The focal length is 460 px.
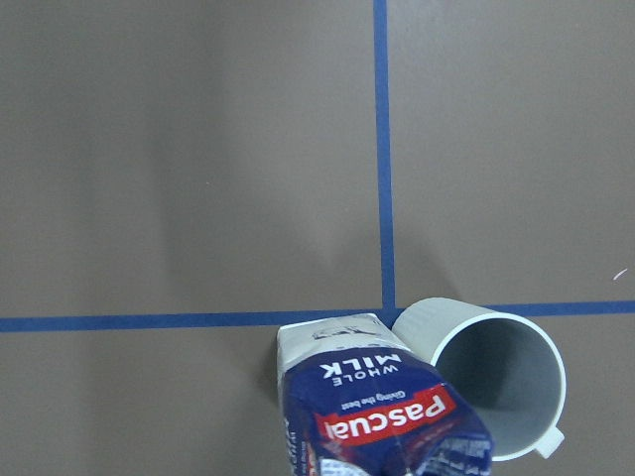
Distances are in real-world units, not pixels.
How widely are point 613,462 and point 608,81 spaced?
0.955 ft

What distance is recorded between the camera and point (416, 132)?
332mm

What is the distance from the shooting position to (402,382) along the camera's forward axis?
7.33 inches

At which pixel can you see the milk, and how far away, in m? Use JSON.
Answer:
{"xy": [382, 414], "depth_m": 0.174}

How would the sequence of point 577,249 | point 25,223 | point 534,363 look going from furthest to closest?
point 577,249 → point 25,223 → point 534,363

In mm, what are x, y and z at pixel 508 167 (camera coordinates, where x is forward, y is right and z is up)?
(339, 140, 54)

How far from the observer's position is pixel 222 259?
0.321 metres

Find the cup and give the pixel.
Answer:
(495, 382)

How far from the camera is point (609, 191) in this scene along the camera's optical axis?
347 mm

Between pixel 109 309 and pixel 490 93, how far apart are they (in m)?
0.310

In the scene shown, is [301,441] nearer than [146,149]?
Yes

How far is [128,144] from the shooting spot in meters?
0.313

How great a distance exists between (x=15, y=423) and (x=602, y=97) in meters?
0.480

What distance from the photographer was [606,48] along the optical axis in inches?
13.53

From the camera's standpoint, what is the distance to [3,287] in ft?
1.011

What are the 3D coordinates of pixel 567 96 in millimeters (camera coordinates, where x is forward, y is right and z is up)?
(342, 185, 107)

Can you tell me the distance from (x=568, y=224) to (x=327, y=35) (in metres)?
0.224

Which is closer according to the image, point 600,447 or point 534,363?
point 534,363

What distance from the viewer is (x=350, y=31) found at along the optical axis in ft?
1.066
